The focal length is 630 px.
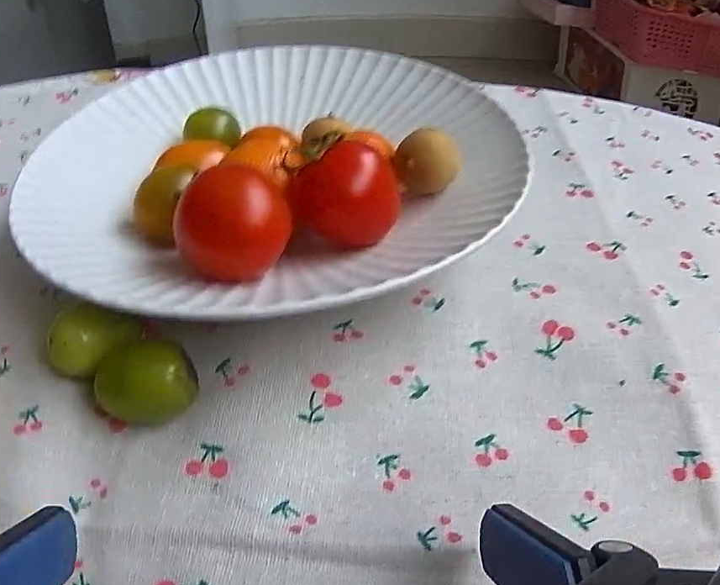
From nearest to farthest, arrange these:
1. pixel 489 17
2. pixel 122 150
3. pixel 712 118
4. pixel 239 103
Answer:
1. pixel 122 150
2. pixel 239 103
3. pixel 712 118
4. pixel 489 17

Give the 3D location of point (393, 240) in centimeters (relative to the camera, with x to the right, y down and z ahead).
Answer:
(1.2, -1.9, 22.5)

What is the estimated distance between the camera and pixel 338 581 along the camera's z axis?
15.1 cm

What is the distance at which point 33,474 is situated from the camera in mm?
171

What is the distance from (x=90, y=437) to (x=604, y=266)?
8.20 inches

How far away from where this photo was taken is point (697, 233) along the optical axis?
27.1cm

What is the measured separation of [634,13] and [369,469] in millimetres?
1005

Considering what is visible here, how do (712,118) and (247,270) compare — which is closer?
(247,270)

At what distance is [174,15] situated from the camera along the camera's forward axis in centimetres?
115.3

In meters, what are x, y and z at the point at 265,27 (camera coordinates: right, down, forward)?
(-0.183, -0.567, 1.236)

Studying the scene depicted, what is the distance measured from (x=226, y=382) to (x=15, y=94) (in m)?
0.33

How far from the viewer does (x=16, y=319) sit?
22.1 centimetres

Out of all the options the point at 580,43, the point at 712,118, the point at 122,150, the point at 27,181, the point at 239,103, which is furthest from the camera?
the point at 580,43

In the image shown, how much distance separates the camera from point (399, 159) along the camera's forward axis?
0.24 metres

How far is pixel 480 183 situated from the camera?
0.781 feet

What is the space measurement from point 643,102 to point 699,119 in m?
0.13

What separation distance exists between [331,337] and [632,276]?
129 millimetres

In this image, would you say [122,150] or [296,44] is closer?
[122,150]

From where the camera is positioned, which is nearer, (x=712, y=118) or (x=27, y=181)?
(x=27, y=181)

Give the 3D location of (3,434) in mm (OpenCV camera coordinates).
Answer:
(-118, 45, 181)

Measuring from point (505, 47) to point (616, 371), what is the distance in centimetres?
126.5

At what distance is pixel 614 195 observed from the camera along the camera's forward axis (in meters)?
0.29

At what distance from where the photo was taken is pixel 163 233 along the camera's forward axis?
22.7 centimetres
